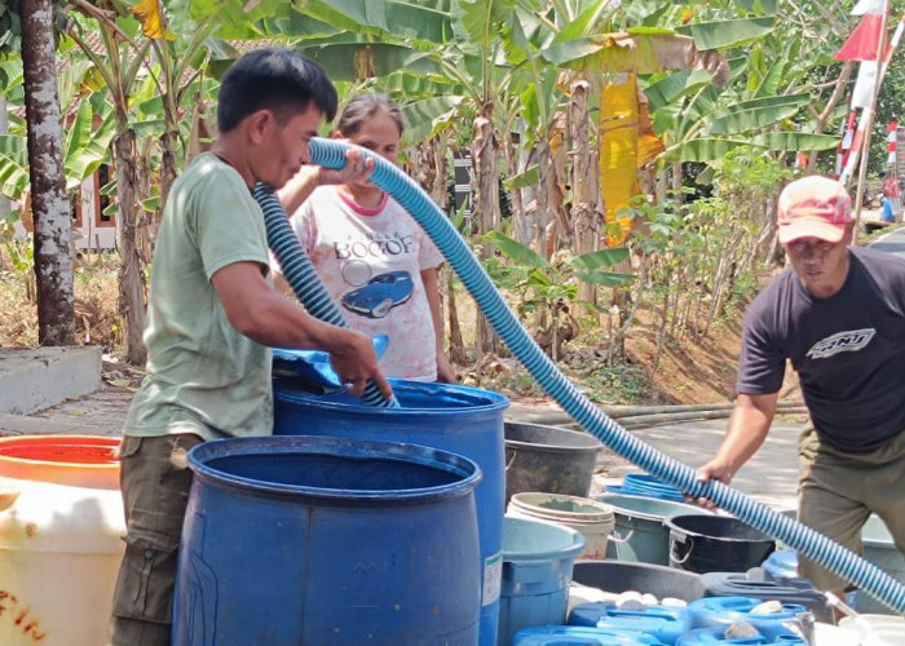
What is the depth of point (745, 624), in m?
3.920
